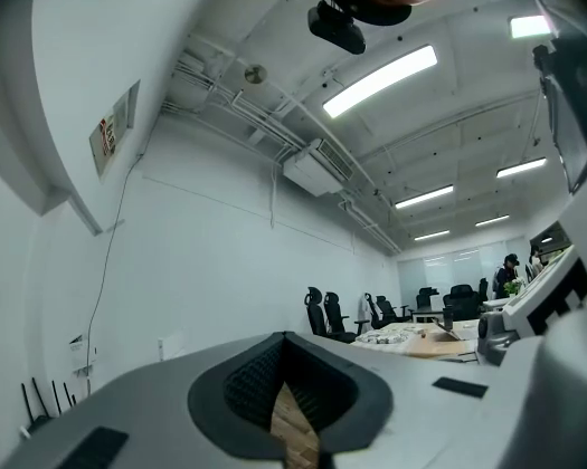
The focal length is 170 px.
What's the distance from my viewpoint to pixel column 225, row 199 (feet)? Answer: 5.9ft
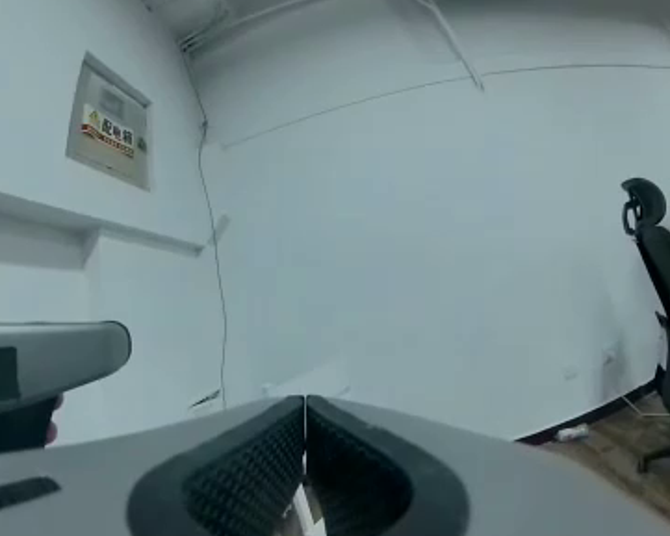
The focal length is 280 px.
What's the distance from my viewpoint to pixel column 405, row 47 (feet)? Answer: 4.7ft
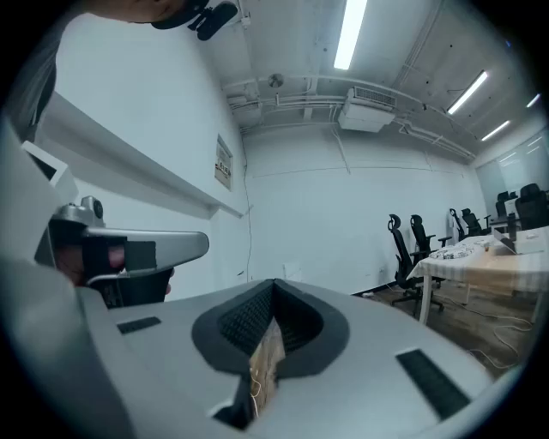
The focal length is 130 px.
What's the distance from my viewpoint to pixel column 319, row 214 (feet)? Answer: 5.9ft
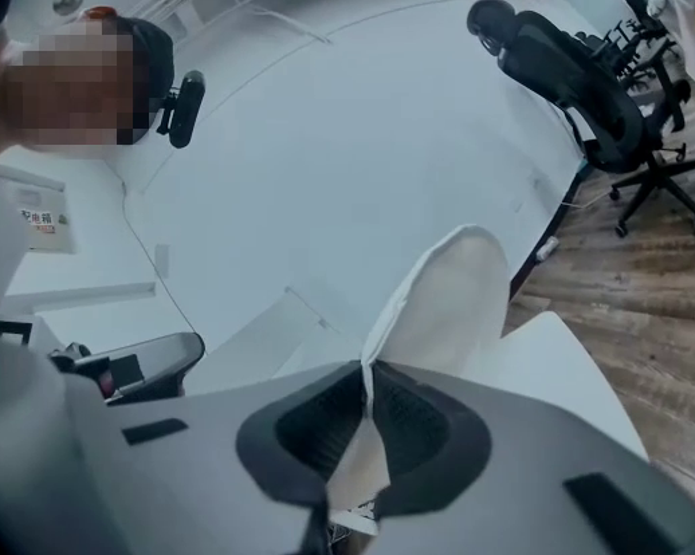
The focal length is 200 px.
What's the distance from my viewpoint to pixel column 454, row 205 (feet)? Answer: 2.9ft
